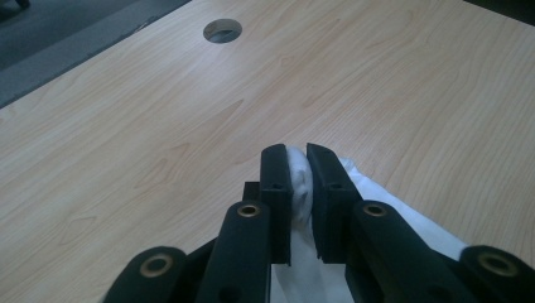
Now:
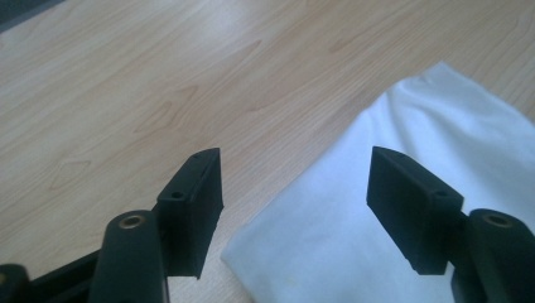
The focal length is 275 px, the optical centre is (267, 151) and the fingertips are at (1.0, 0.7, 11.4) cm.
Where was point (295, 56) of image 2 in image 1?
[274, 112]
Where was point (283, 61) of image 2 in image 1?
[263, 117]
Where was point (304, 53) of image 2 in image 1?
[281, 109]
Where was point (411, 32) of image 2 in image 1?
[371, 86]
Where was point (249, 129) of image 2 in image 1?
[235, 180]
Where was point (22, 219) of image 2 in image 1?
[34, 274]
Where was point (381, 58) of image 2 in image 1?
[346, 111]
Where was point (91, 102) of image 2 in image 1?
[95, 162]
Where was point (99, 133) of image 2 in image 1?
[103, 190]
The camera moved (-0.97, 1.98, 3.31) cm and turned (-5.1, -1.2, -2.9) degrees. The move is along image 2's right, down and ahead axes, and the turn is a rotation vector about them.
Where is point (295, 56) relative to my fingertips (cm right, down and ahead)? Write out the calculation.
Same point in image 1: (274, 112)
Lens distortion: small
Corrected for the turn = (274, 112) rotated by (5.1, 1.2, 2.9) degrees = (283, 87)
Shift in y = 87 - 56 = 31 px
Pixels from centre = 87 - 151 = -64 px
Depth = (focal length * move down - pixels from centre * move ahead) / shift = (275 * 1.98 - (-64) * 3.31) / 31 = (544.5 - (-211.84)) / 31 = 756.34 / 31 = 24.4 cm
Right of the camera = (x - centre x) * depth / focal length = (295 - 267) * 24.4 / 275 = 2.5 cm
Down from the camera = (y - centre y) * depth / focal length = (56 - 151) * 24.4 / 275 = -8.4 cm
From the fingertips = (right, down, depth) - fingertips = (2.5, -8.4, 24.4) - (1.0, 0.7, 11.4) = (1.5, -9.1, 13.0) cm
Between the fingers? no
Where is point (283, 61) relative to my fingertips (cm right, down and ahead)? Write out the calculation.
Same point in image 1: (263, 117)
Lens distortion: small
Corrected for the turn = (263, 117) rotated by (5.1, 1.2, 2.9) degrees = (271, 92)
Shift in y = 92 - 61 = 31 px
Pixels from centre = 92 - 151 = -59 px
Depth = (focal length * move down - pixels from centre * move ahead) / shift = (275 * 1.98 - (-59) * 3.31) / 31 = (544.5 - (-195.29)) / 31 = 739.79 / 31 = 23.9 cm
Right of the camera = (x - centre x) * depth / focal length = (283 - 267) * 23.9 / 275 = 1.4 cm
Down from the camera = (y - centre y) * depth / focal length = (61 - 151) * 23.9 / 275 = -7.8 cm
From the fingertips = (right, down, depth) - fingertips = (1.4, -7.8, 23.9) - (1.0, 0.7, 11.4) = (0.4, -8.5, 12.5) cm
Between the fingers? no
